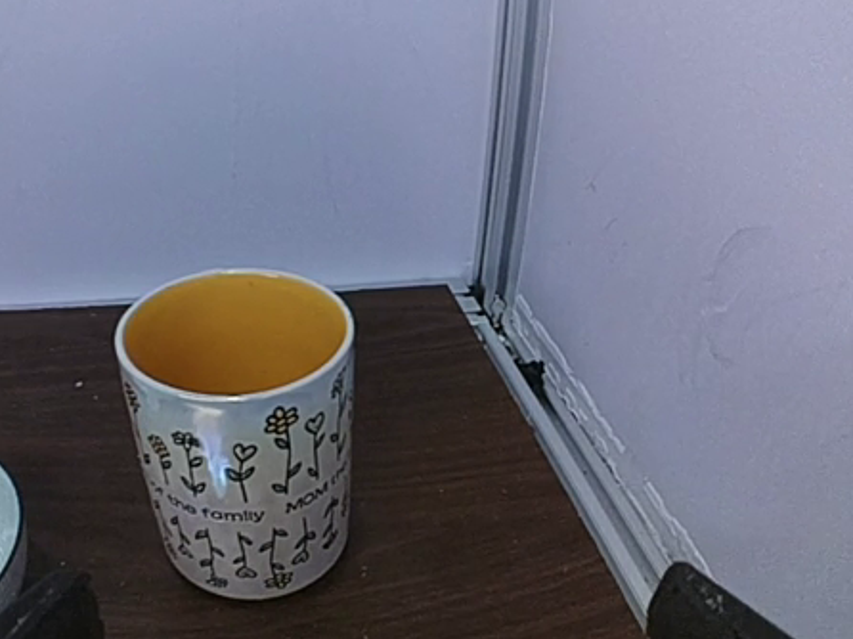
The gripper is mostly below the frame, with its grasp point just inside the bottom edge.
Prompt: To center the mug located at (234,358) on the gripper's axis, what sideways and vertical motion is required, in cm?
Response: To center the mug located at (234,358) on the tool axis, the gripper moves 5.7 cm to the left and 5.9 cm down.

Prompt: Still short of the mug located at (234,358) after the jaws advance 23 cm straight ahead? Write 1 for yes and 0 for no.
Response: 0

